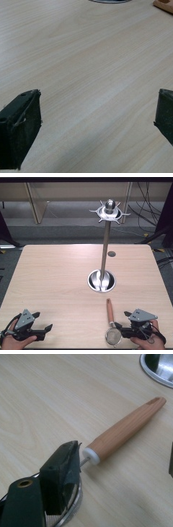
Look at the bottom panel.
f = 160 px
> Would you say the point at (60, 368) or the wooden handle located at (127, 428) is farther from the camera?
the point at (60, 368)
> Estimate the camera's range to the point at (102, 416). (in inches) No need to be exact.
8 in
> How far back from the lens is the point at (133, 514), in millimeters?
128 mm
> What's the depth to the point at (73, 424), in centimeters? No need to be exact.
19 cm
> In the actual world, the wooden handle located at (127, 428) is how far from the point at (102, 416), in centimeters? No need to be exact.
5 cm
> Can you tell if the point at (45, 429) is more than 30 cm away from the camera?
no
